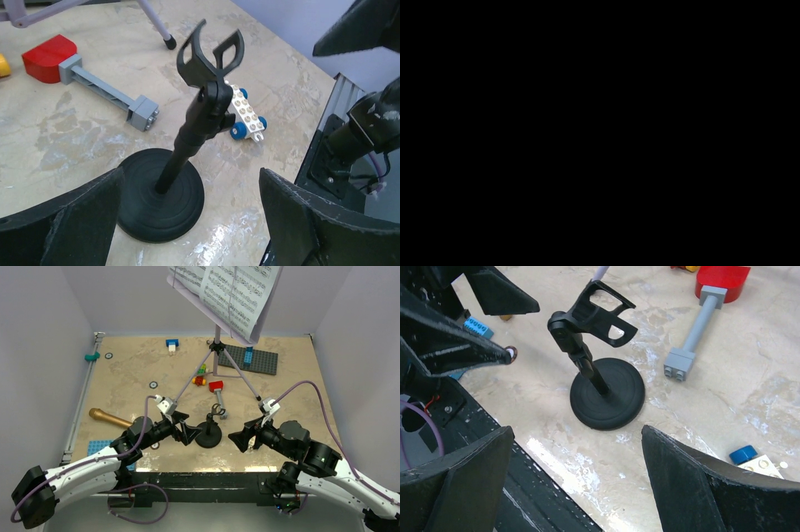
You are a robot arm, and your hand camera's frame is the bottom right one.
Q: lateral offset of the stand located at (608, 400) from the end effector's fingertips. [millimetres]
Looks like 48 millimetres right.
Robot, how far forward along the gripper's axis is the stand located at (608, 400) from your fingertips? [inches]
I'd say 6.5 inches.
